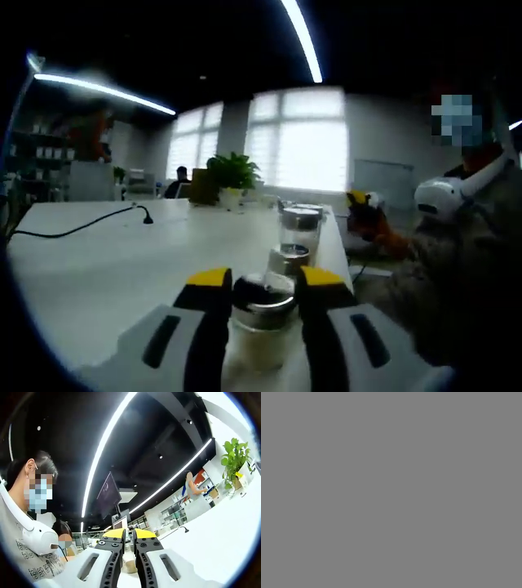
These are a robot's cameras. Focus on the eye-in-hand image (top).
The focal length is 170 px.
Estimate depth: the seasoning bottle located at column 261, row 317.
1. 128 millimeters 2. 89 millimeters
2. 89 millimeters
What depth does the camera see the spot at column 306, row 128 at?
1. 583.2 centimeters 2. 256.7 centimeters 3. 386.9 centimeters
2. 256.7 centimeters
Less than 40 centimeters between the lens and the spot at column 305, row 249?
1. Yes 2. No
1. Yes
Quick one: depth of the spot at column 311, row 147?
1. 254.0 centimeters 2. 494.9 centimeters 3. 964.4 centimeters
1. 254.0 centimeters
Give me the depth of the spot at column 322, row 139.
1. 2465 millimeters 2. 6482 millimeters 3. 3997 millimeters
1. 2465 millimeters
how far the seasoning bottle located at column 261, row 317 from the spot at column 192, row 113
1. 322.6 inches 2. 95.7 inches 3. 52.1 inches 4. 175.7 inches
4. 175.7 inches
